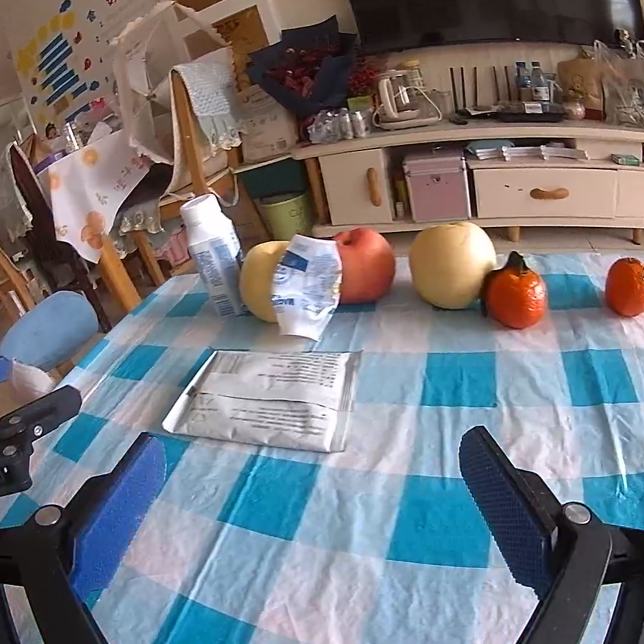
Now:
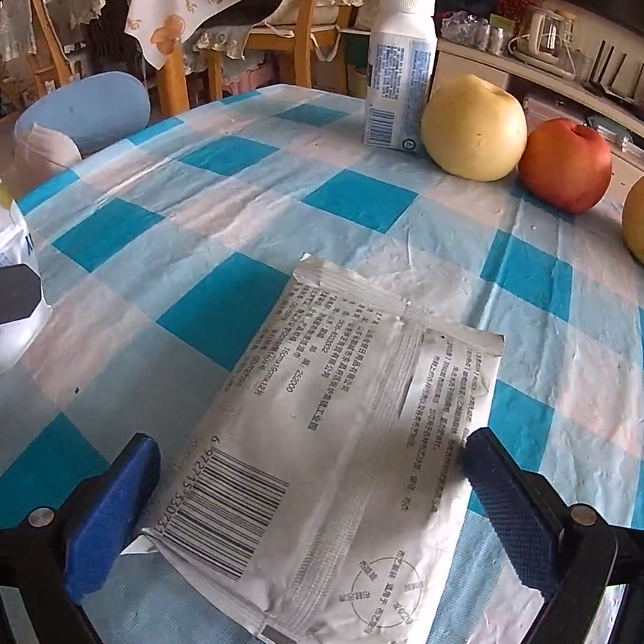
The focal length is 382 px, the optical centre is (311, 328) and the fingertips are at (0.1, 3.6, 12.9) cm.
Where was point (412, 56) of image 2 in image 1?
[216, 252]
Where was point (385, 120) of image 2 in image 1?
[222, 300]
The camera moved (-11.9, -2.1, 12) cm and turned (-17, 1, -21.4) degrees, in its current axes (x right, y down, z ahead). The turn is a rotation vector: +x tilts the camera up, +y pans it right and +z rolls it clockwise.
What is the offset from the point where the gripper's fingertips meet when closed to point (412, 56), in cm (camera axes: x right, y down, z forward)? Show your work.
In image 1: (216, 252)
Lens distortion: too large to triangulate
Depth by eye ≈ 21.0 cm
Right of the camera ≈ 7.1 cm
Down from the camera ≈ -19.0 cm
From the fingertips = (right, down, depth) - fingertips = (7.1, -19.0, 21.0) - (0.1, 3.6, 12.9) = (7.0, -22.6, 8.1) cm
Between the fingers? no
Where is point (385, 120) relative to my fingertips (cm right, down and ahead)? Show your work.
In image 1: (222, 300)
Lens distortion: too large to triangulate
Depth by eye ≈ 25.6 cm
Right of the camera ≈ 5.7 cm
Down from the camera ≈ -15.9 cm
From the fingertips = (right, down, depth) - fingertips = (5.7, -15.9, 25.6) - (0.1, 3.6, 12.9) = (5.6, -19.5, 12.7) cm
Between the fingers? no
